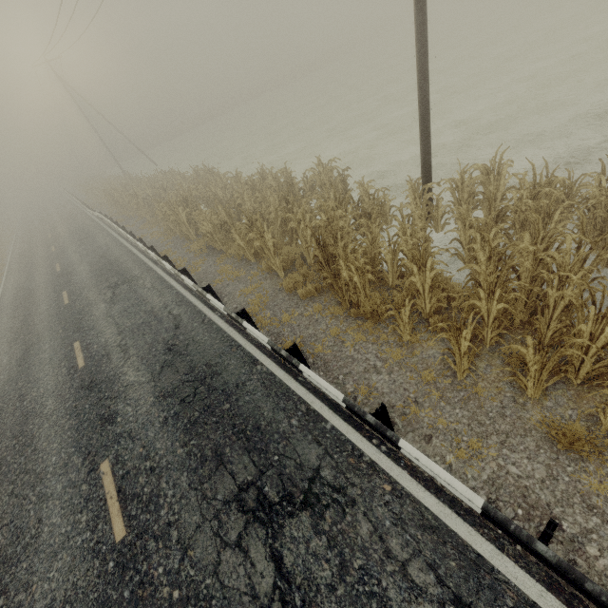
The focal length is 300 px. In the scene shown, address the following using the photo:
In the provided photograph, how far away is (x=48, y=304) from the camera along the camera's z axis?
1387 cm

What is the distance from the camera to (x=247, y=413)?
582 centimetres

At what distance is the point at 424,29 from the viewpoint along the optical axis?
21.4ft

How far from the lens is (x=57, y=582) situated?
4703mm

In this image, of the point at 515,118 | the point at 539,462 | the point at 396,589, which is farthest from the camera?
the point at 515,118

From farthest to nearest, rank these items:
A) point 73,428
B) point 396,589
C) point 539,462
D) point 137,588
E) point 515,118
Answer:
point 515,118 → point 73,428 → point 137,588 → point 539,462 → point 396,589

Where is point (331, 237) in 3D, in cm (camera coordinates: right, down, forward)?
(66, -162, 744)

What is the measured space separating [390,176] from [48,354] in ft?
47.7

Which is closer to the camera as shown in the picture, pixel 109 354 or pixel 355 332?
pixel 355 332

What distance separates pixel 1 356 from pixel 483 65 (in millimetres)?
32248

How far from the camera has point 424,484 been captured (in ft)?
13.5

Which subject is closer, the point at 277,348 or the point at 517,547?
the point at 517,547

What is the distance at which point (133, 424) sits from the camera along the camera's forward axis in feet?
21.6

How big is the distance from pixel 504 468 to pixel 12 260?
3361 centimetres

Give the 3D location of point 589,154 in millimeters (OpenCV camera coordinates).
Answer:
(8510, -4460, 9062)

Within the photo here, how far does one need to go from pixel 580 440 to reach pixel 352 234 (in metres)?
6.43

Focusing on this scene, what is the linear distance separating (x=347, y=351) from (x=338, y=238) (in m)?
2.79

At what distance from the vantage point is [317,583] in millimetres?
3656

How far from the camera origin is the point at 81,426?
7.11m

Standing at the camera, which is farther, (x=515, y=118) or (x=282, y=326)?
(x=515, y=118)

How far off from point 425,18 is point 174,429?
9988 mm

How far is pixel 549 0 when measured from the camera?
2864cm

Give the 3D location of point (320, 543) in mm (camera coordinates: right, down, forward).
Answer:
(216, 3110, 3941)
